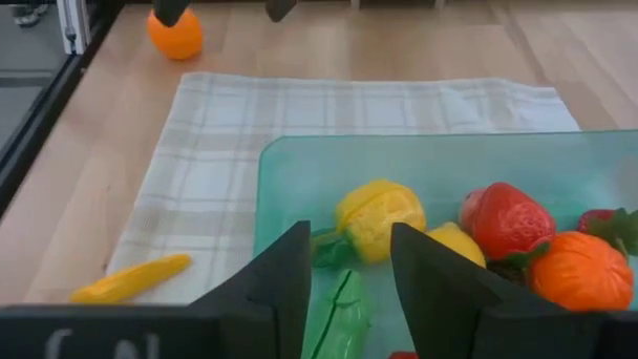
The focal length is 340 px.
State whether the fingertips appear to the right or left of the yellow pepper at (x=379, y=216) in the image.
left
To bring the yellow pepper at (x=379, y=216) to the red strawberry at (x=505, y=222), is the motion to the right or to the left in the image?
right
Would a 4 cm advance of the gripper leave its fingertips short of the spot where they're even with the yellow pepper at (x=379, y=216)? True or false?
true
